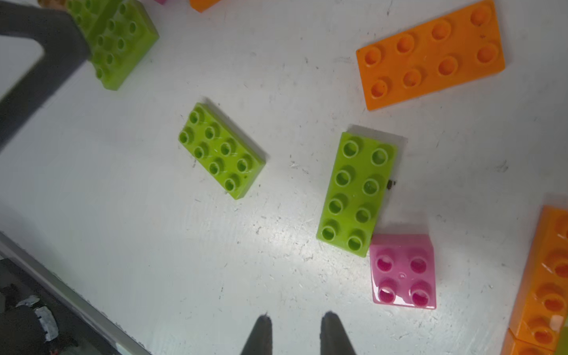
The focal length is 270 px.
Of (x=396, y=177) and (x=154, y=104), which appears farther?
(x=154, y=104)

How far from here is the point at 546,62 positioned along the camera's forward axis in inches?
4.77

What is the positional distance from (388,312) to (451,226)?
58 millimetres

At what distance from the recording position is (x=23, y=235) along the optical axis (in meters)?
0.287

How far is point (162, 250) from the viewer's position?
0.219 meters

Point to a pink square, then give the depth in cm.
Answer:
(403,272), 14.4 cm

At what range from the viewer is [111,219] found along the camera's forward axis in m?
0.235

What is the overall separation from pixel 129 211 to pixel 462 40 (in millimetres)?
256

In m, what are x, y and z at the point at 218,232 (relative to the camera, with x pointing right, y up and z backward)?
(-0.049, -0.038, -0.196)

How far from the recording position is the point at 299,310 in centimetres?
18.1

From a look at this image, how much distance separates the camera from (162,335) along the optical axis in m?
0.231

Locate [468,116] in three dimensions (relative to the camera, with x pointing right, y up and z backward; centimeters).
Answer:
(8.8, 2.8, -13.3)

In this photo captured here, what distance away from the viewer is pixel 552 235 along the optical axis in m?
0.125

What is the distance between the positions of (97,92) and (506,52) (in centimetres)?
28.0

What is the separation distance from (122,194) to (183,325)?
0.117 metres

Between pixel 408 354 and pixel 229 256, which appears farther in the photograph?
pixel 229 256

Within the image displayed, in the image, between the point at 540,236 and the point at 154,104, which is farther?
the point at 154,104

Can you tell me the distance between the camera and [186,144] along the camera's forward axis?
18.2cm
